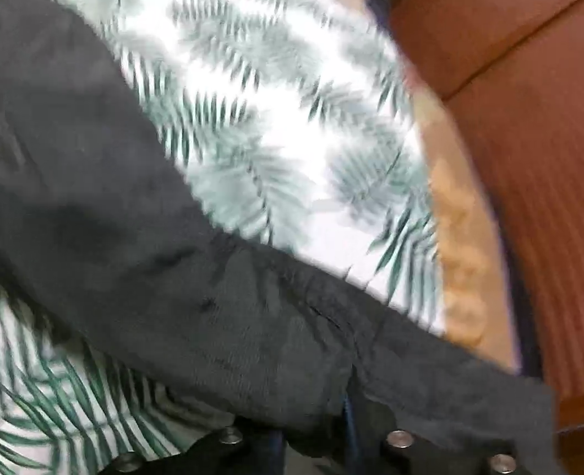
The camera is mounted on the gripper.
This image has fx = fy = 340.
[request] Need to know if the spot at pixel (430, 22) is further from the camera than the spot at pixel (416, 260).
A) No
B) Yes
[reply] B)
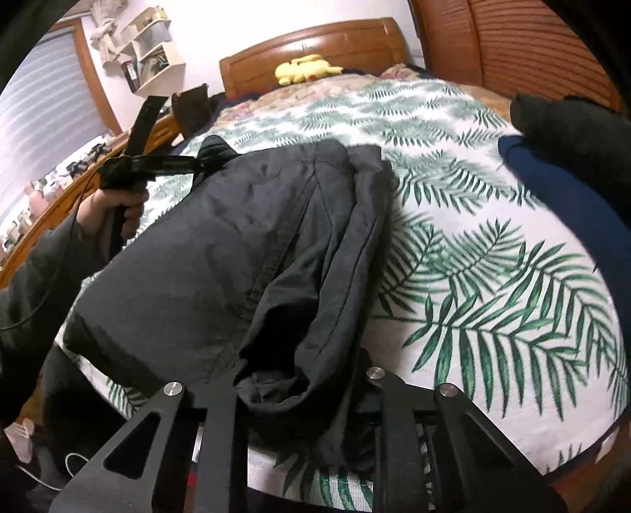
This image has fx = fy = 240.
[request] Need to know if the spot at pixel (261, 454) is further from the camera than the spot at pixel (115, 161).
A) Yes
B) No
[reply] B)
